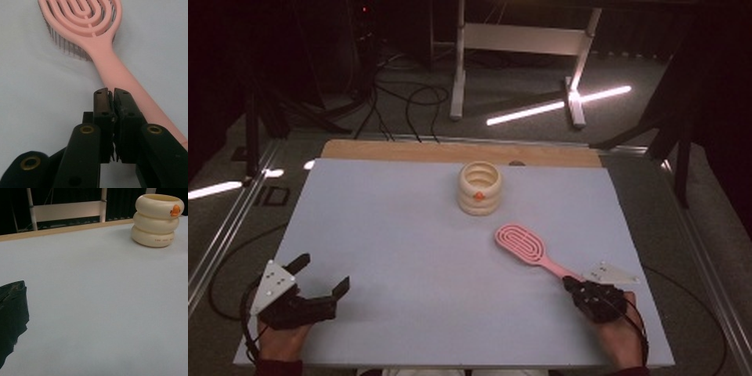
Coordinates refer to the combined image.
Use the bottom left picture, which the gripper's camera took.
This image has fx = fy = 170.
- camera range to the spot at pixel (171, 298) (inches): 10
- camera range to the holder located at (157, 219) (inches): 14
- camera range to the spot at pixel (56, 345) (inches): 7
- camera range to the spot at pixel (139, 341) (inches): 8
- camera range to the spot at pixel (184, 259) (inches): 14
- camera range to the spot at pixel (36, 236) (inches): 18
